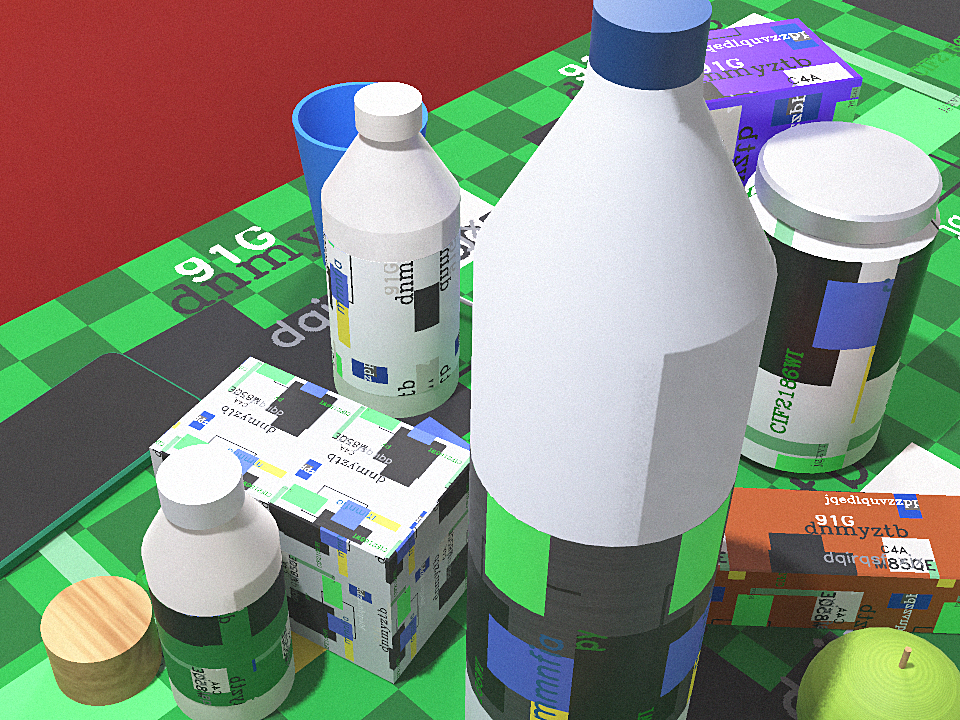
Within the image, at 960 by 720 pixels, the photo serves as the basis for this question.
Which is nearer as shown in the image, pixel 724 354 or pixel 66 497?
pixel 724 354

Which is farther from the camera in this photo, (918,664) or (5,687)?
(5,687)

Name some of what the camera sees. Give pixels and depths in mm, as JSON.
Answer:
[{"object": "box", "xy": [344, 509], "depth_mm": 520}]

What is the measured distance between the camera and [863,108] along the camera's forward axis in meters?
0.914

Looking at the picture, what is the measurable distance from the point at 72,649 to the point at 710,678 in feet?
0.851

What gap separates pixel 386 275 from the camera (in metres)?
0.613

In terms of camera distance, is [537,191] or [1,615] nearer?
[537,191]

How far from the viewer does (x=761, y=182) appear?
575mm

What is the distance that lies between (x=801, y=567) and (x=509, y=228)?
254 mm

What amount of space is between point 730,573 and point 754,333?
207 millimetres

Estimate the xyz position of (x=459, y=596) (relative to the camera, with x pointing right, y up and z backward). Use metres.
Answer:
(-0.009, -0.104, -0.585)

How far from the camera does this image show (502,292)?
1.214ft

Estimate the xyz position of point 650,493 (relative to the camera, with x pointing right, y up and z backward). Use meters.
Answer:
(0.050, -0.039, -0.393)

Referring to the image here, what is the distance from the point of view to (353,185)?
59.9 centimetres

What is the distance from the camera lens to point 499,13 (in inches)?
49.29

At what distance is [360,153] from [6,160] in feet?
1.444

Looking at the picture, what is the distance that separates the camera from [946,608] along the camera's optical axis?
0.565m

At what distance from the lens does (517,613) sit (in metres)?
0.443
